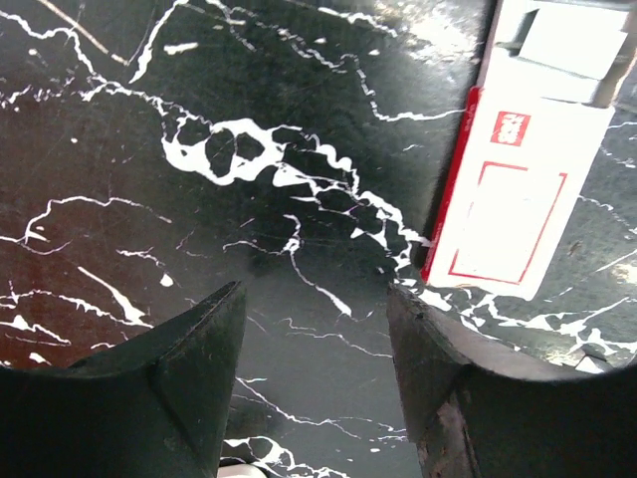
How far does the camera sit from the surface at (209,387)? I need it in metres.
~0.104 meters.
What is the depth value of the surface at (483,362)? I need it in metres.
~0.076 meters.
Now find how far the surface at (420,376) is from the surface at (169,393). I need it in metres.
~0.063 meters.
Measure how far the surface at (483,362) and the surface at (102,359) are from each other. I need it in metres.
~0.076 meters.
